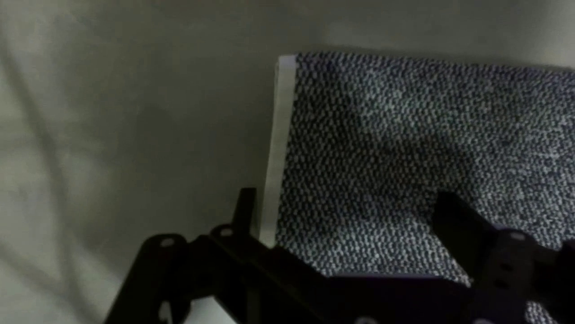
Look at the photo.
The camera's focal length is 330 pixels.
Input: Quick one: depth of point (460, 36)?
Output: Approx. 174 millimeters
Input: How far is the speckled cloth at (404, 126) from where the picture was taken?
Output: Approx. 171 millimeters
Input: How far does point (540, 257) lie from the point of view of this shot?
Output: Approx. 113 millimeters
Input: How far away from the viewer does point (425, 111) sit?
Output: Approx. 171 millimeters
